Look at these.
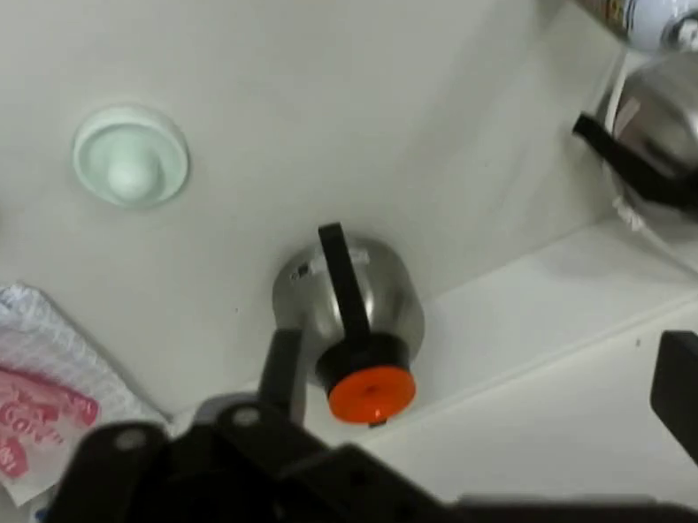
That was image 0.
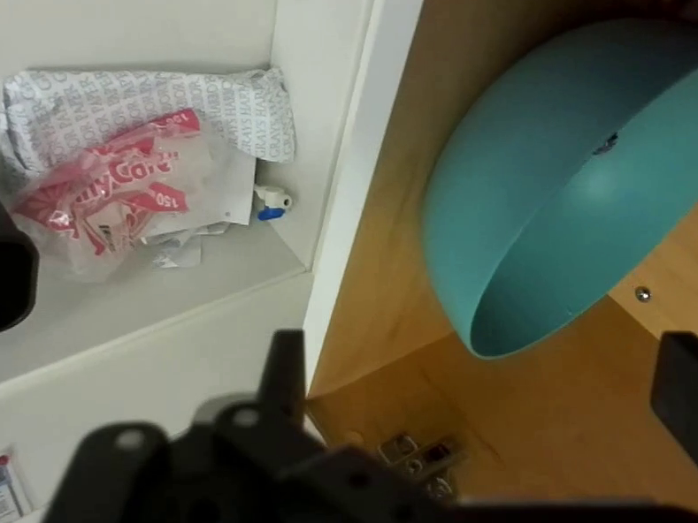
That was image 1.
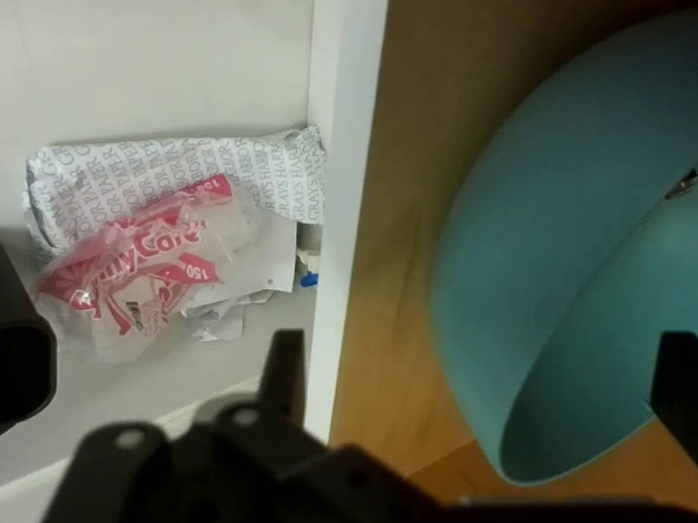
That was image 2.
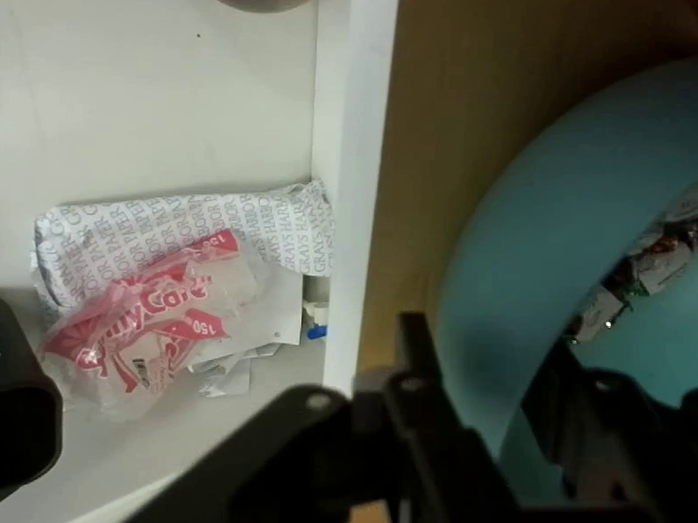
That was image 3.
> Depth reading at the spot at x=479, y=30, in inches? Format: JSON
{"result_in": 6.4}
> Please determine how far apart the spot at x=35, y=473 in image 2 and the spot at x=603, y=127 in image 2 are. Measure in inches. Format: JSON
{"result_in": 28.4}
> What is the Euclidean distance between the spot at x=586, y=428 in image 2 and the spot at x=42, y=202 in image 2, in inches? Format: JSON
{"result_in": 22.5}
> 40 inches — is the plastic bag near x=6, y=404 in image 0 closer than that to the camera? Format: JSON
{"result": true}
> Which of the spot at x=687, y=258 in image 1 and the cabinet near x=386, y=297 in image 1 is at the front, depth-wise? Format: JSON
{"result": "cabinet near x=386, y=297 in image 1"}
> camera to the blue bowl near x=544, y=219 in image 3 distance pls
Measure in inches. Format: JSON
{"result_in": 6.1}
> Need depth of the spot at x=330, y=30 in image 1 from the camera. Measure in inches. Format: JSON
{"result_in": 30.0}
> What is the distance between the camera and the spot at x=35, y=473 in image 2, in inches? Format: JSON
{"result_in": 27.4}
